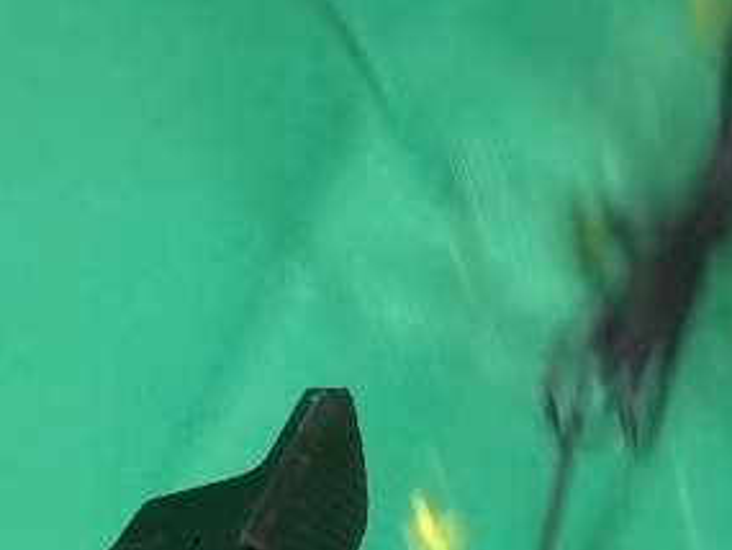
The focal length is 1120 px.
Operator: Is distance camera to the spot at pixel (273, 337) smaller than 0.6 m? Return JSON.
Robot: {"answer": true}
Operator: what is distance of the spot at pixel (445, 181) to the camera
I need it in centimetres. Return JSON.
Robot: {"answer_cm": 27.0}
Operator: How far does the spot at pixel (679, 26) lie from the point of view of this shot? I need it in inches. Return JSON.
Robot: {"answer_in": 10.4}
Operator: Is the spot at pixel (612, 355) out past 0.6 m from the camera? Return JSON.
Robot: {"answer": false}
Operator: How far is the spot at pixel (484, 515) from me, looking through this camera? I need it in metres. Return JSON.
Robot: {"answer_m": 0.290}
